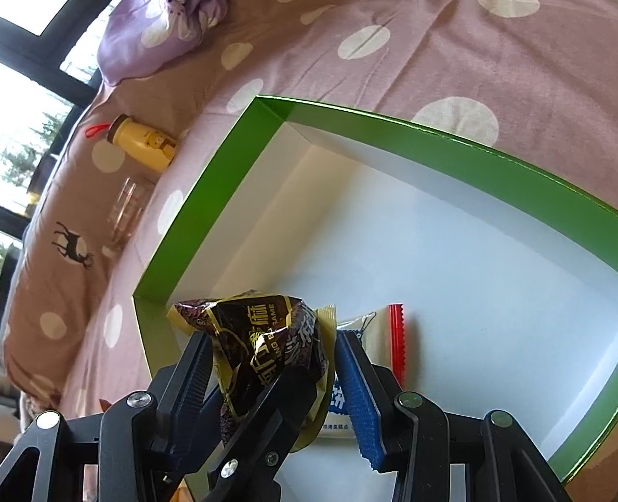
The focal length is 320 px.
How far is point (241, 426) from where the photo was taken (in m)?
0.085

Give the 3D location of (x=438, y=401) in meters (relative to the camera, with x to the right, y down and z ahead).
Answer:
(0.067, 0.074, 0.138)

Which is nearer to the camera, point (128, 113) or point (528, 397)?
point (528, 397)

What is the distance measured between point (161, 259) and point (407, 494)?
0.245 metres

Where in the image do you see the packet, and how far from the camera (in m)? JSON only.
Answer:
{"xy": [265, 343], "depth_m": 0.101}

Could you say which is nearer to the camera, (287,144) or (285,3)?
(287,144)

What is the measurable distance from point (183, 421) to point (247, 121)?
0.217 m

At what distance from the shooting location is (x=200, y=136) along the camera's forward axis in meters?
0.444

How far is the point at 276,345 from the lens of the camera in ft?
0.333

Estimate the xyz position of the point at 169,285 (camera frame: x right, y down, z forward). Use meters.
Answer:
(-0.120, 0.030, 0.257)

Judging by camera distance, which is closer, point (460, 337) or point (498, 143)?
point (460, 337)

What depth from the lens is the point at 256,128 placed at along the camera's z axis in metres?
0.237

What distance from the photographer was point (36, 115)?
826 millimetres

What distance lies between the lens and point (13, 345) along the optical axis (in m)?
0.487

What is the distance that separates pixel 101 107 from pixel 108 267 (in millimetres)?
325

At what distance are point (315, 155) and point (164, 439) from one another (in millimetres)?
242

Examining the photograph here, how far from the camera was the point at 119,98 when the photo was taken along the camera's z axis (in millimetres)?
472

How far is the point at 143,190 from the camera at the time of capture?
0.515 meters
